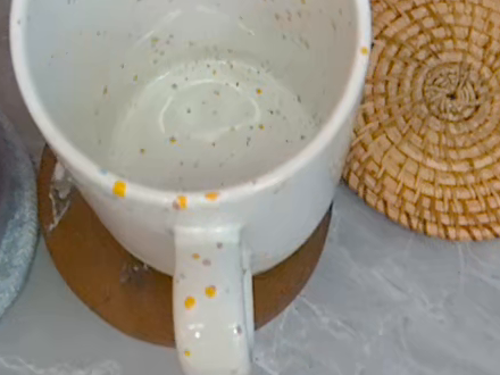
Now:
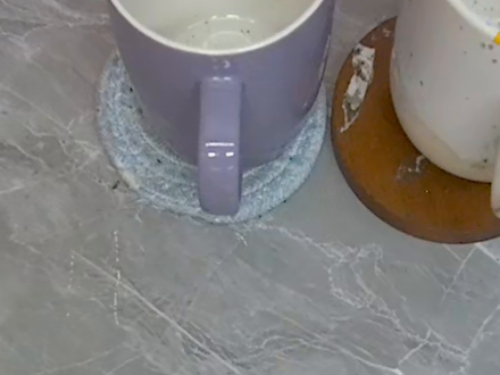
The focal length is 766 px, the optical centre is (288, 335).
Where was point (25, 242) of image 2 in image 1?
out of view
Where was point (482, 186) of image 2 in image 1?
hidden
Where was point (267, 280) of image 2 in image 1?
out of view
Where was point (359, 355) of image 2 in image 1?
out of view
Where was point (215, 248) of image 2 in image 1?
out of view
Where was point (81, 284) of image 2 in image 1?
out of view
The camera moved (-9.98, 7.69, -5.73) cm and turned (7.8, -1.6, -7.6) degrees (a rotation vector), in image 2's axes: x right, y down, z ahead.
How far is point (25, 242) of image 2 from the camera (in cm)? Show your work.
Match in image 1: out of view, so can't triangulate
Estimated depth ~ 33.5 cm
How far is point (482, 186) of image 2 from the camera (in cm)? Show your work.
Match in image 1: hidden, so can't triangulate
Estimated depth ~ 33.5 cm
